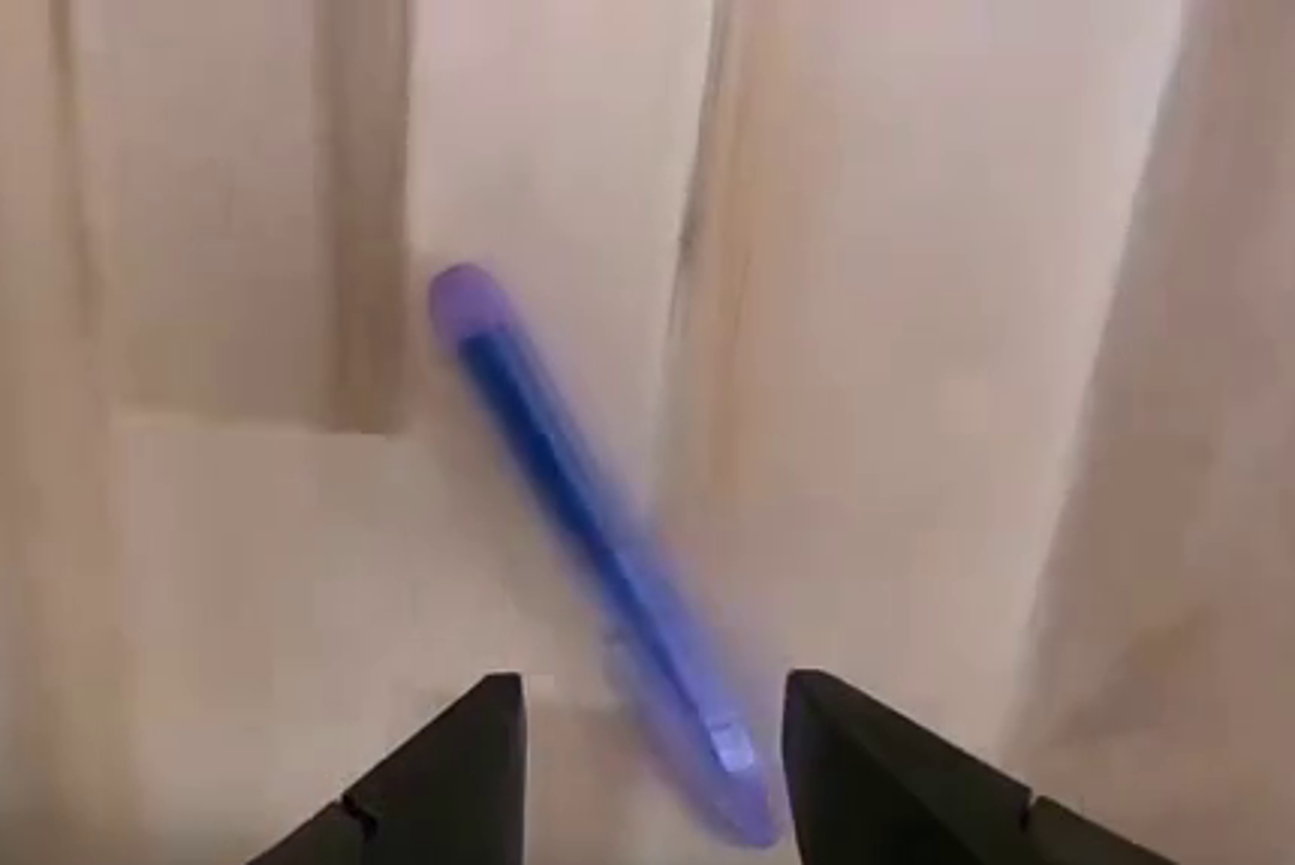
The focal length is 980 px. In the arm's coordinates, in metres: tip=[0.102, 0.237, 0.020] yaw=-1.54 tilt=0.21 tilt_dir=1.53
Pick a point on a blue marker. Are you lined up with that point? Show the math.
Blue marker: at (585, 544)
Going straight down, the gripper lands at: (703, 573)
Offset right in the image ≈ -0.018 m
Offset up in the image ≈ 0.004 m
Image right, in the arm's axes = (cos(yaw), sin(yaw)) = (cos(-1.54), sin(-1.54)) = (0.031, -1.000)
Image up, in the arm's axes = (-sin(yaw), cos(yaw)) = (1.000, 0.031)
Move = offset right × image right + offset up × image up = -0.018 × (0.031, -1.000) + 0.004 × (1.000, 0.031) = (0.003, 0.018) m
Goal = tip + move = (0.102, 0.237) + (0.003, 0.018) = (0.105, 0.255) m
Distance to move = √(0.003² + 0.018²) = 0.018 m
Lined up (within 0.02 m)? 0.018 < 0.02, so yes
